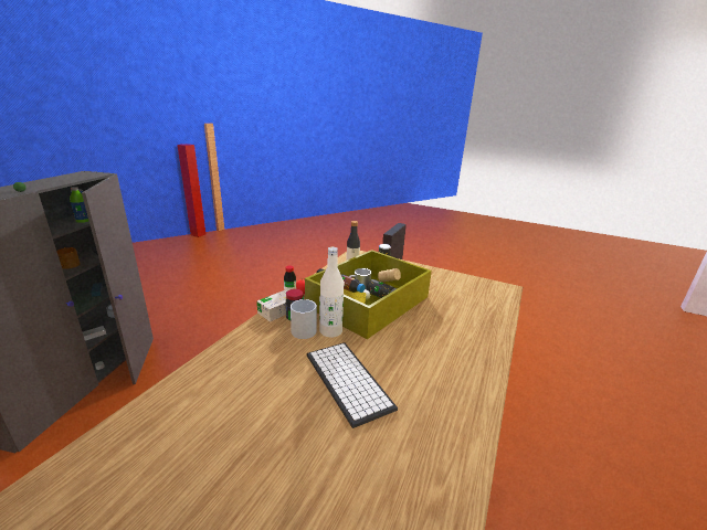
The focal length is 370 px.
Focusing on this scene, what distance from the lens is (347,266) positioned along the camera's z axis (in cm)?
149.7

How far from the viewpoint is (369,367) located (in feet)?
3.561

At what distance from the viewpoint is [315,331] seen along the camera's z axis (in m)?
1.220

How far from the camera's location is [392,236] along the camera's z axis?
106.88 inches

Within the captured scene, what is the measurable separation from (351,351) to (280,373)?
225 mm

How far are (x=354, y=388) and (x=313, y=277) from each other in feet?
1.614

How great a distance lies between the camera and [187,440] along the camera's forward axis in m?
0.832

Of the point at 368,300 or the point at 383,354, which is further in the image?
the point at 368,300

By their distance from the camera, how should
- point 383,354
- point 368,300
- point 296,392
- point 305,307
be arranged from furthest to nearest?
point 368,300 > point 305,307 > point 383,354 > point 296,392

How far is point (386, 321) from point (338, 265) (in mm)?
314

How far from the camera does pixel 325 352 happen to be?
3.654ft

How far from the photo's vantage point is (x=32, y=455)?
1.619m

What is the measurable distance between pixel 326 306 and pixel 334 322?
66mm

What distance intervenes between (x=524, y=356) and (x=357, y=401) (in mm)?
1867

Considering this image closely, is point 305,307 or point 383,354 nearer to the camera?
point 383,354

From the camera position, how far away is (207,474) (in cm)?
75.9

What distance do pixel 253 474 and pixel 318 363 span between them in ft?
1.163

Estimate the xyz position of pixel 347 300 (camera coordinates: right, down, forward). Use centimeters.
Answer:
(-2.0, 12.0, 121.8)

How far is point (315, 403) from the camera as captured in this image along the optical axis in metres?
0.947

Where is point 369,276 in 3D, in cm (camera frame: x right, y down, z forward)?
(6.5, 4.7, 148.2)

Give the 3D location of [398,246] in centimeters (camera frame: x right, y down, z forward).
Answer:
(35.4, -14.4, 289.5)

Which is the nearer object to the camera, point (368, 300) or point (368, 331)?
point (368, 331)

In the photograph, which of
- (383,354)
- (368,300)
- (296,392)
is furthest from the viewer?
(368,300)
